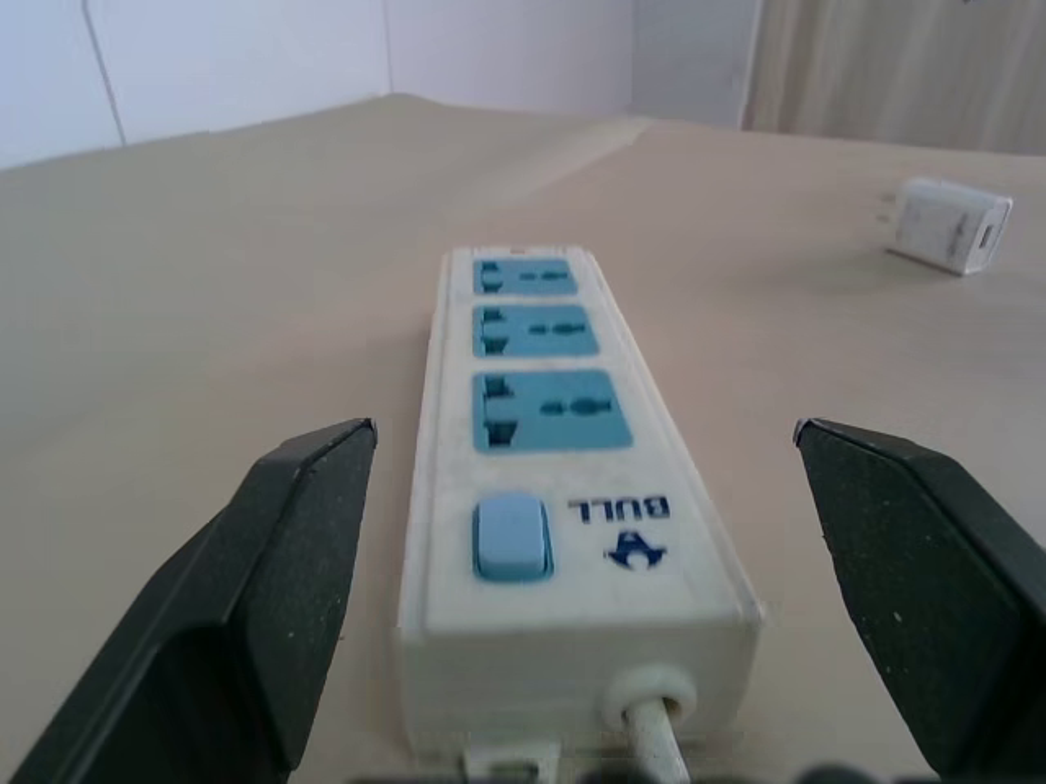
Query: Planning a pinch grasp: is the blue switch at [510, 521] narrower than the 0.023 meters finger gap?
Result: Yes
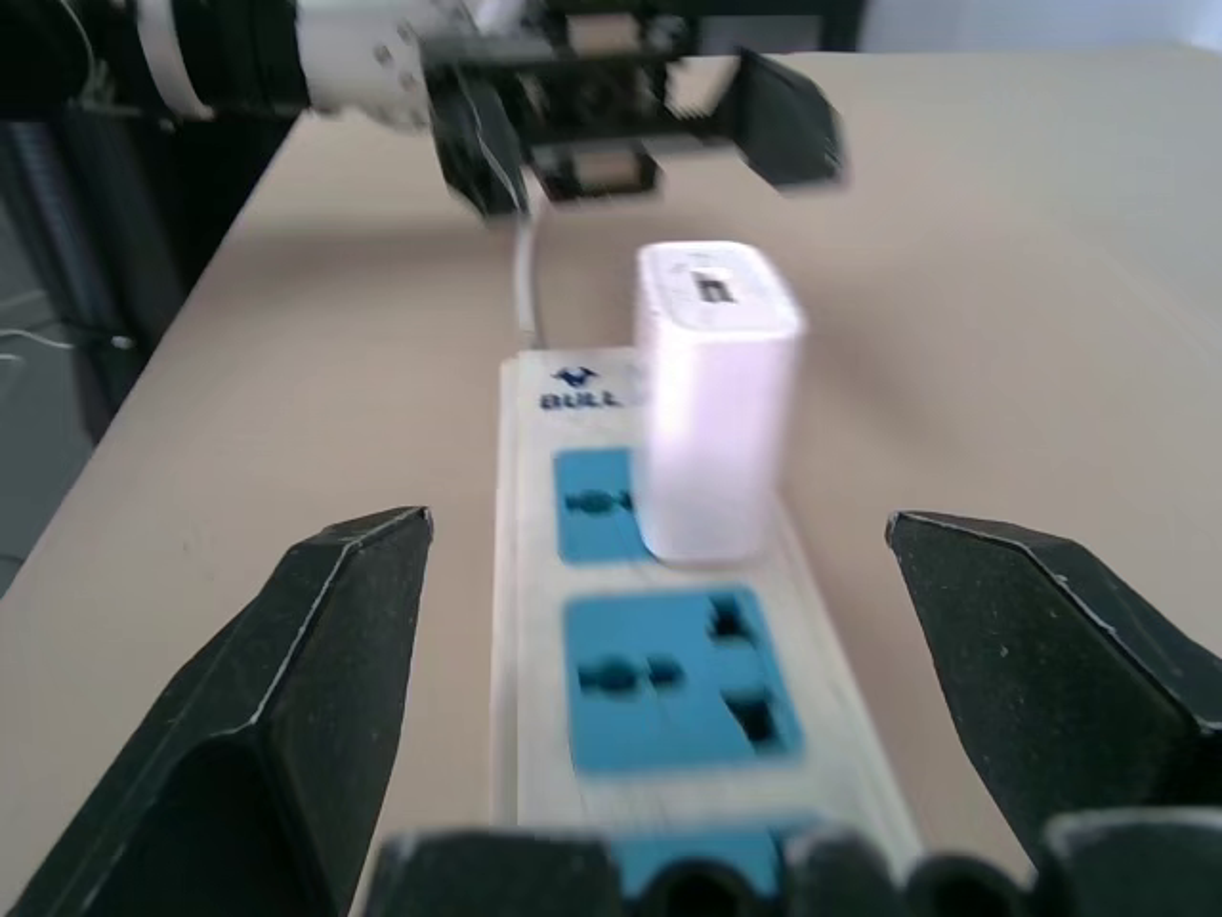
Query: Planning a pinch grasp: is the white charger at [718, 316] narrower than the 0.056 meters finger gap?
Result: Yes
